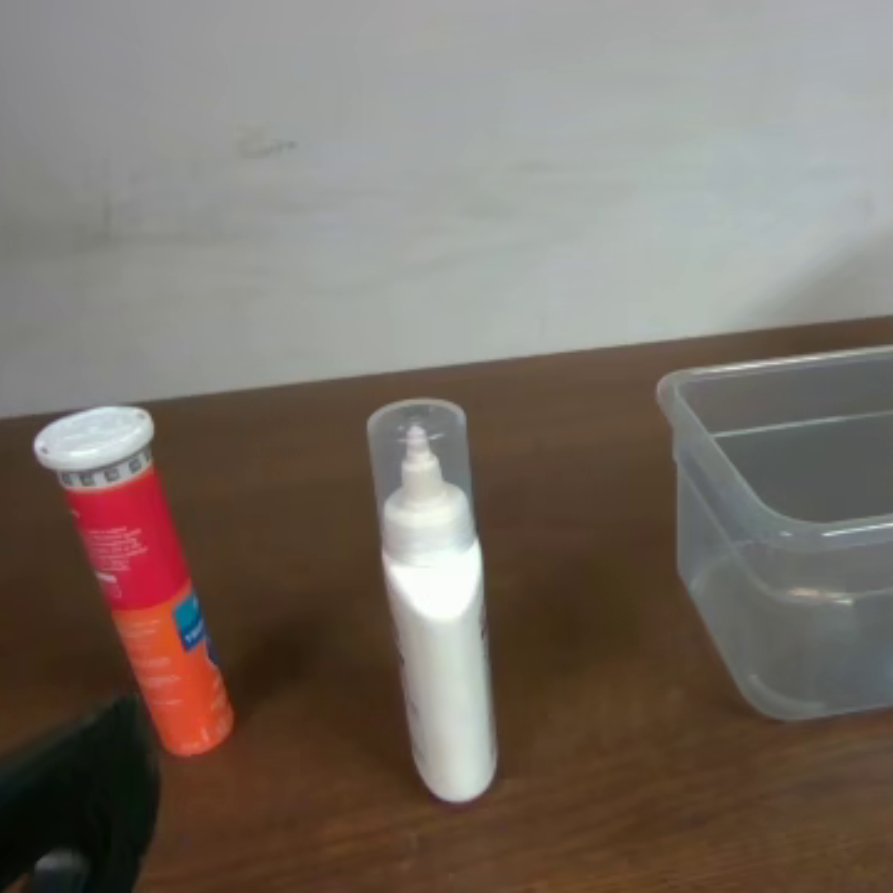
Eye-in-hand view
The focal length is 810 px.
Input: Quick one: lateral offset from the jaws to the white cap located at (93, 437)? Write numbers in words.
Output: left: fourteen centimetres
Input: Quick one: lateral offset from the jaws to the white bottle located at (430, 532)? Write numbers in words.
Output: left: three centimetres
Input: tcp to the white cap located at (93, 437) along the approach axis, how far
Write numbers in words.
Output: fifteen centimetres
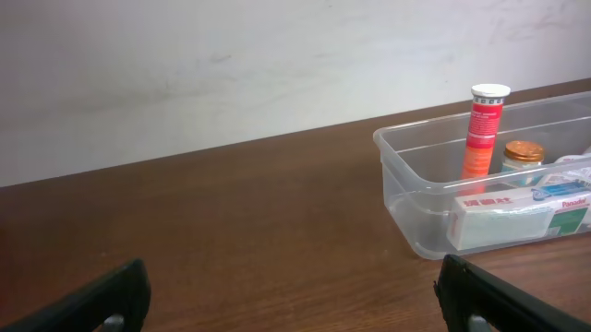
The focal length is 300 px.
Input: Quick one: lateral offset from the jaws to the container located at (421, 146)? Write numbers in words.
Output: right: fifteen centimetres
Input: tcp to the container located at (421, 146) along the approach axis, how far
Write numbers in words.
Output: twenty-seven centimetres
